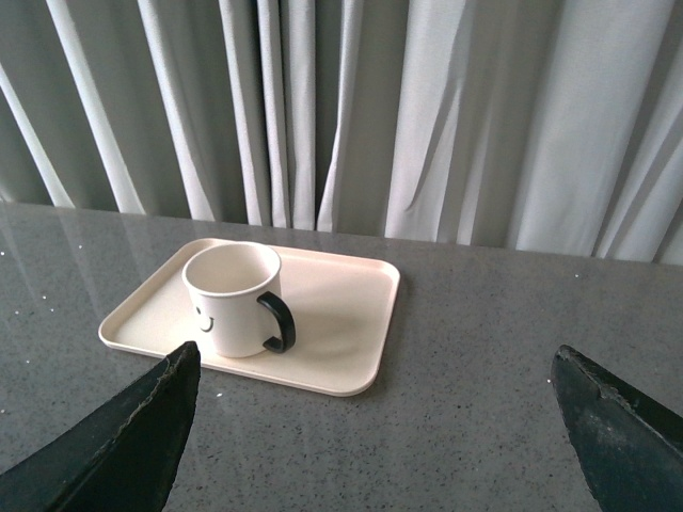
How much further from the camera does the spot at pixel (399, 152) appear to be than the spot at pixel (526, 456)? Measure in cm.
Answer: 21.9 centimetres
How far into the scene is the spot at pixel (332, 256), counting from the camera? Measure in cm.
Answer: 57.8 centimetres
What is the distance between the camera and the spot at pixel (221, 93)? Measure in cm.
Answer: 59.9 centimetres
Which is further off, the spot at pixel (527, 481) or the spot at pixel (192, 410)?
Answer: the spot at pixel (527, 481)
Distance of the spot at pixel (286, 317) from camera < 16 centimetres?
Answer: no
